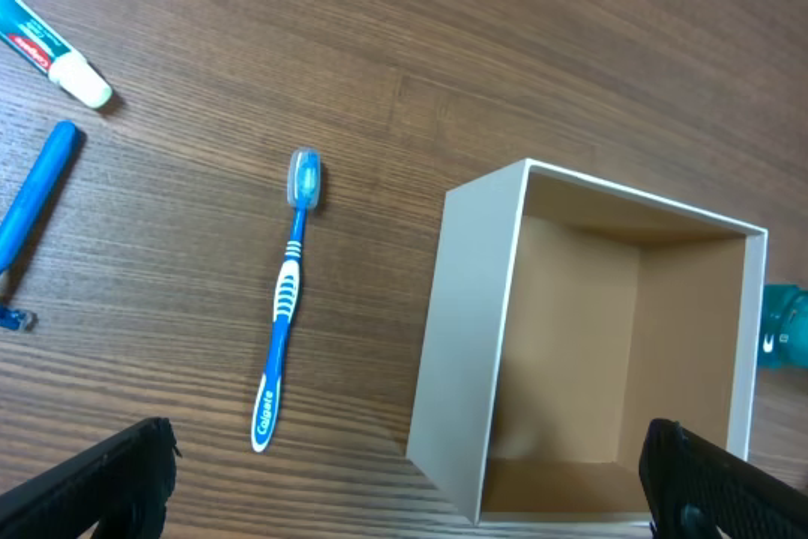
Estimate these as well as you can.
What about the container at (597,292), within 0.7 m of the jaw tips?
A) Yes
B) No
A
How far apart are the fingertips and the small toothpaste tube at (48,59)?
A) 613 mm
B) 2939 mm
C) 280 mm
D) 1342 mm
C
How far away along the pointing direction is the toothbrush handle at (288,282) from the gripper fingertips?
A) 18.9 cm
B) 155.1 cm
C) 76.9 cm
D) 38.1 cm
A
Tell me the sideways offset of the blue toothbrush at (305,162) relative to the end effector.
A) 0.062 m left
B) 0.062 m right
A
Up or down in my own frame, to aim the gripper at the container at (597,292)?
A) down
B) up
A
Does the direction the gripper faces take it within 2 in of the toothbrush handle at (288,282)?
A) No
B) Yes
A
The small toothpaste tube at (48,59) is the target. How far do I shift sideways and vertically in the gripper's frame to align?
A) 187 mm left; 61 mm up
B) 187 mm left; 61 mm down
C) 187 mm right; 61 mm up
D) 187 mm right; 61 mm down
A
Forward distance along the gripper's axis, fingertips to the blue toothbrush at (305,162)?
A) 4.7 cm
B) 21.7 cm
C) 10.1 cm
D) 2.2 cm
B
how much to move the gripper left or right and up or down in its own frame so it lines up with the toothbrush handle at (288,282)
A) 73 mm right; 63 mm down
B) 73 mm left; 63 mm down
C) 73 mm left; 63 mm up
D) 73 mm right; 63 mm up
B
